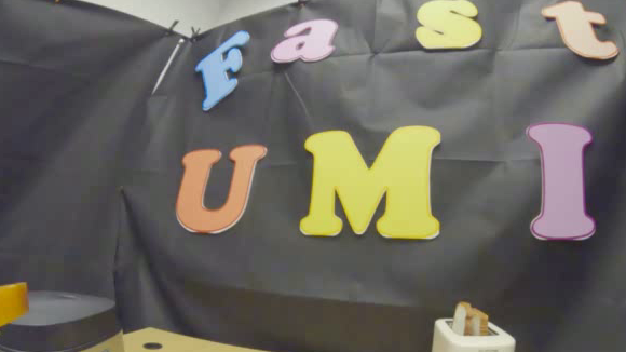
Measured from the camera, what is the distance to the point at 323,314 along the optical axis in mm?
818

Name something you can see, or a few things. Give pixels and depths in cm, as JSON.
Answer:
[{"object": "white toaster", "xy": [452, 349], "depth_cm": 47.4}]

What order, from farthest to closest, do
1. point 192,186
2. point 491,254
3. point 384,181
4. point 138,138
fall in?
point 138,138
point 192,186
point 384,181
point 491,254

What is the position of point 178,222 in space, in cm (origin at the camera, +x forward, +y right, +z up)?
(111.6, -44.5, -14.8)

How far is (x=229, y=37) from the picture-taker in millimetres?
1391

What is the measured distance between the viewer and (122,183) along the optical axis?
1279 millimetres

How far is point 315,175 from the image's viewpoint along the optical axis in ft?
3.144

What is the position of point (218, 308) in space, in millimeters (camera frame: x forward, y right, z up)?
(955, -290, -417)

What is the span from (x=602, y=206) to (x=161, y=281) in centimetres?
130.0

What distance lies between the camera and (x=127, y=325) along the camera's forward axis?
1.067m

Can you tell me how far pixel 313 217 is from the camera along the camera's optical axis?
91.9 cm

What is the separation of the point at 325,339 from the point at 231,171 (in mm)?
628

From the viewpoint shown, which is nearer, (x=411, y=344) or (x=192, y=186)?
(x=411, y=344)

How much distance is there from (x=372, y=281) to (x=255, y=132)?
2.068 feet

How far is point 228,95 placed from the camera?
1238 mm

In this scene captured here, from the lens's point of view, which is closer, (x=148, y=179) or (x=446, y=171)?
(x=446, y=171)

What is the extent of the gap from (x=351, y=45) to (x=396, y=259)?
0.770 metres

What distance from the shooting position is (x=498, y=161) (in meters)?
0.768
